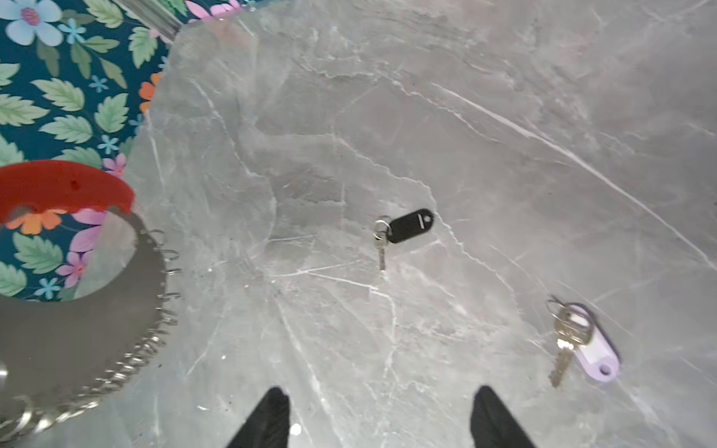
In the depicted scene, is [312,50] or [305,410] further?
[312,50]

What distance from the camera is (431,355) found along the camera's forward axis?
0.309 m

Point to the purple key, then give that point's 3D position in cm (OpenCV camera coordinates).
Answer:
(571,337), at (15.1, 7.4, 25.9)

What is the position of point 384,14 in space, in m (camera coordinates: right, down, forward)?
(0.034, -0.248, 0.443)

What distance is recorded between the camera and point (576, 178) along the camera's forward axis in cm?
28.5

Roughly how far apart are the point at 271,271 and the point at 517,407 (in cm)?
27.0

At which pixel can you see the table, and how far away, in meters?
(621, 105), 0.281 meters

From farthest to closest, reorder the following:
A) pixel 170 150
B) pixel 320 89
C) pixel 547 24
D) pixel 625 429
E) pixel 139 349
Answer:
pixel 170 150, pixel 320 89, pixel 547 24, pixel 625 429, pixel 139 349

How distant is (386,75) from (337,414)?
1.087ft

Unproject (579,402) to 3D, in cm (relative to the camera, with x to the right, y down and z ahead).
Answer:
(15.0, 11.2, 25.1)

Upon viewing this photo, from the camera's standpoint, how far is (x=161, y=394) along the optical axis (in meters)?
0.459

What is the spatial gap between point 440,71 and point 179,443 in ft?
1.534

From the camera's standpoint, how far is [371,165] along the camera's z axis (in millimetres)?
391

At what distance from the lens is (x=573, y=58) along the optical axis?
1.017 ft

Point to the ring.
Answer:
[54, 332]

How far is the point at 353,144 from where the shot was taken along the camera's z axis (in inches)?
16.21

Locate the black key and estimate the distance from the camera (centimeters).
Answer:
(401, 227), 35.2 centimeters

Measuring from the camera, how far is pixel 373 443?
316 mm

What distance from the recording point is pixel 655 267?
0.807 ft

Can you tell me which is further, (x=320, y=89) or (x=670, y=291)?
(x=320, y=89)

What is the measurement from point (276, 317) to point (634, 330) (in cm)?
31.3
